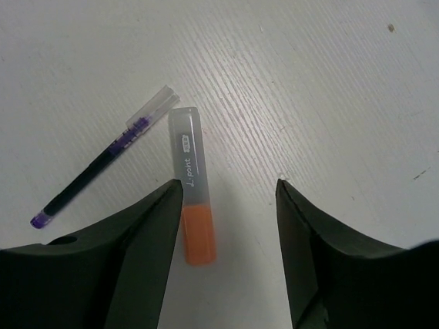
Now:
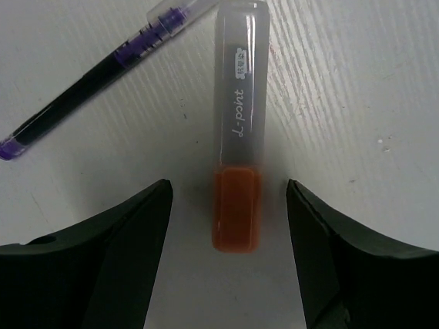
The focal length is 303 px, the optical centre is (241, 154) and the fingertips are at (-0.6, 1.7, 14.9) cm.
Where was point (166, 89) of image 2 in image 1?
[143, 165]
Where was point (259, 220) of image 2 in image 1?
[213, 240]
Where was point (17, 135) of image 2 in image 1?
[46, 210]
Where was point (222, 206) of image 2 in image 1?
[188, 233]
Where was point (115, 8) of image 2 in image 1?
[106, 122]
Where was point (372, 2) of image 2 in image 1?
[258, 96]
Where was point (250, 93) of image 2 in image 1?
[194, 159]
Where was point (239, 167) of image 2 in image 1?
[195, 205]
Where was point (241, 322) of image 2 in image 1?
[215, 321]
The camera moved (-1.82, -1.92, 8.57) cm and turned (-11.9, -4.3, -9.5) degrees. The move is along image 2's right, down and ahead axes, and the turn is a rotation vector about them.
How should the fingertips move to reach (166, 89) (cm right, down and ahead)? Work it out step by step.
Match in image 1: (143, 165)
Lens distortion: small
Corrected for the turn = (143, 165) rotated by (11.9, 4.3, 9.5) degrees = (171, 88)
Parallax in x = 171 - 166 = 5 px, too small to triangulate
Depth ~ 14.6 cm
Right of the camera = (x - centre x) * depth / focal length = (166 - 241) * 14.6 / 303 = -3.6 cm
Down from the camera = (y - centre y) * depth / focal length = (89 - 154) * 14.6 / 303 = -3.1 cm
From the fingertips = (right, down, depth) - fingertips = (-3.6, -3.1, 14.6) - (-0.6, 1.7, 14.9) = (-3.0, -4.8, -0.3) cm
If I closed now, would that point be between the fingertips? no
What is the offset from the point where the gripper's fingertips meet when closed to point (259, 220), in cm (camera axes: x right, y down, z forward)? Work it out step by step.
Match in image 1: (213, 240)
Lens distortion: small
Corrected for the turn = (213, 240) rotated by (11.9, 4.3, 9.5) degrees = (228, 171)
Parallax in y = 171 - 220 = -49 px
Pixels from centre = 171 - 154 = 17 px
Depth = (focal length * move down - pixels from centre * move ahead) / parallax = (303 * (-1.92) - 17 * 8.57) / (-49) = (-581.76 - 145.69) / (-49) = -727.45 / (-49) = 14.8 cm
Right of the camera = (x - centre x) * depth / focal length = (259 - 241) * 14.8 / 303 = 0.9 cm
Down from the camera = (y - centre y) * depth / focal length = (220 - 154) * 14.8 / 303 = 3.2 cm
From the fingertips = (right, down, depth) - fingertips = (0.9, 3.2, 14.8) - (-0.6, 1.7, 14.9) = (1.5, 1.5, -0.1) cm
If I closed now, would that point be between the fingertips? yes
